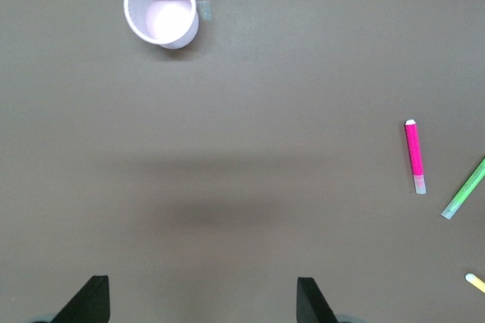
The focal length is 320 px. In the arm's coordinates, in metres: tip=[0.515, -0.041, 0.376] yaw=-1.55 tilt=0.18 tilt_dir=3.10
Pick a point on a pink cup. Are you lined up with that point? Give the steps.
Pink cup: at (131, 2)
Going straight down, the gripper lands at: (220, 140)
Error right in the picture ≈ -0.112 m
Error up in the picture ≈ 0.200 m
Picture right, in the arm's axes = (cos(yaw), sin(yaw)) = (cos(-1.55), sin(-1.55)) = (0.021, -1.000)
Picture up, in the arm's axes = (-sin(yaw), cos(yaw)) = (1.000, 0.021)
Move = error right × picture right + error up × picture up = -0.112 × (0.021, -1.000) + 0.200 × (1.000, 0.021) = (0.198, 0.116) m
Target = tip + move = (0.515, -0.041) + (0.198, 0.116) = (0.713, 0.075) m
Distance to move = √(0.198² + 0.116²) = 0.229 m
Lined up (within 0.02 m)? 0.229 ≥ 0.02, so no
